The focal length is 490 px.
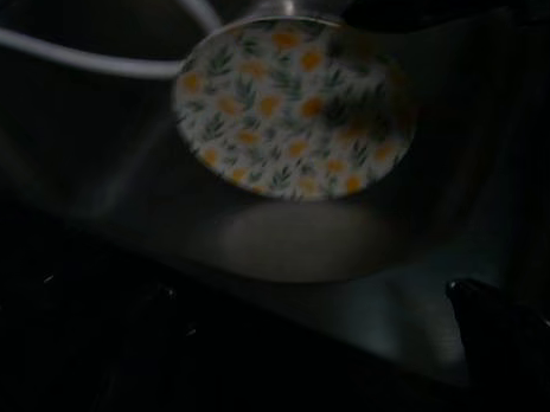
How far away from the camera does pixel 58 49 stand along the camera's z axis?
345 millimetres

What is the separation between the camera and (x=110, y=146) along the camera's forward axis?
0.417 metres

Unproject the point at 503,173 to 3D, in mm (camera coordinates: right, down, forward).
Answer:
(84, -12, 176)

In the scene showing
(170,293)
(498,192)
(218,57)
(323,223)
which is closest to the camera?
(170,293)

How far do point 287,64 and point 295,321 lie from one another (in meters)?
0.179

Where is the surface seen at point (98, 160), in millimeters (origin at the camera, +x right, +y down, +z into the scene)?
(-150, -39, 408)

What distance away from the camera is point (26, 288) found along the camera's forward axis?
0.153 m

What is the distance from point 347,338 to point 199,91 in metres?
0.202

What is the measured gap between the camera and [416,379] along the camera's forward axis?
122 mm

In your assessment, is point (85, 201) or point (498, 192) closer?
point (498, 192)

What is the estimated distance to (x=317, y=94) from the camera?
286 mm

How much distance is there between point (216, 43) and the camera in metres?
0.272

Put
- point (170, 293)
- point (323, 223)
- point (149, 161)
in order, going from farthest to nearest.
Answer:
point (149, 161) → point (323, 223) → point (170, 293)

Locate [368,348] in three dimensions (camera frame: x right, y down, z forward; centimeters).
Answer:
(2.5, 3.9, 13.0)

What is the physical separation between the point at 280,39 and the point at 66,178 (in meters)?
0.218

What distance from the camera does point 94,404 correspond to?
0.226 ft

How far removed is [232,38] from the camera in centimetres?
26.9

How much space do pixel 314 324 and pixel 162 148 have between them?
0.326 m

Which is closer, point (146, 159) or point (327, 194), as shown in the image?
point (327, 194)

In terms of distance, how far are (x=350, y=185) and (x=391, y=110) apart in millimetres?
58

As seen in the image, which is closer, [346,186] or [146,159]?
[346,186]

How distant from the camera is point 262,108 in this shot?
29.8 centimetres

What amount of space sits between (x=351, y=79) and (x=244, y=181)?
10.1 centimetres
